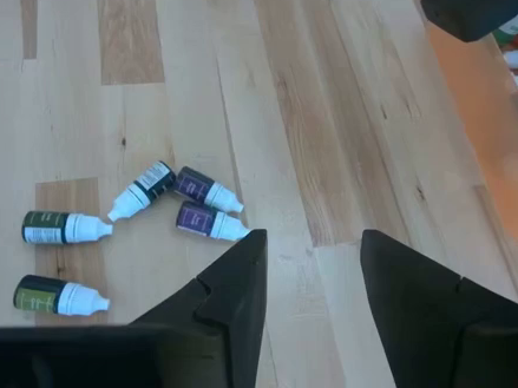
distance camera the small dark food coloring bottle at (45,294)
about 21.0 cm
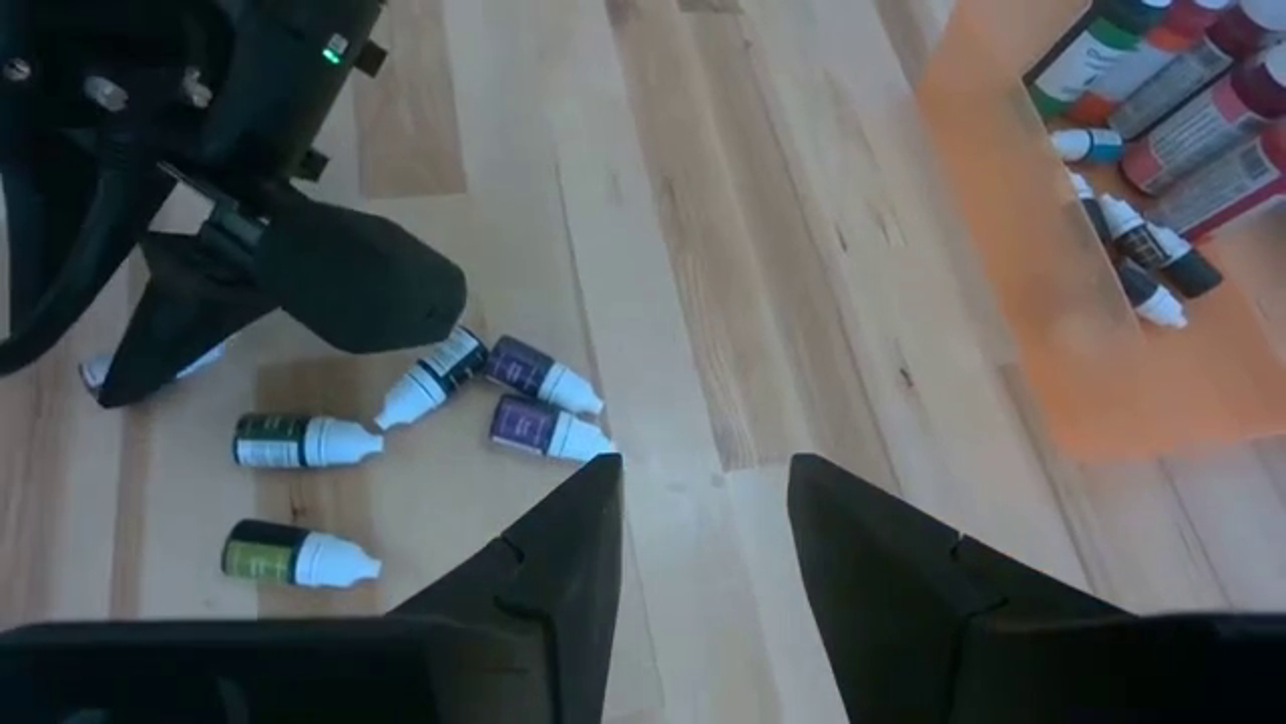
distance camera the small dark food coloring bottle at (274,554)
about 21.3 cm
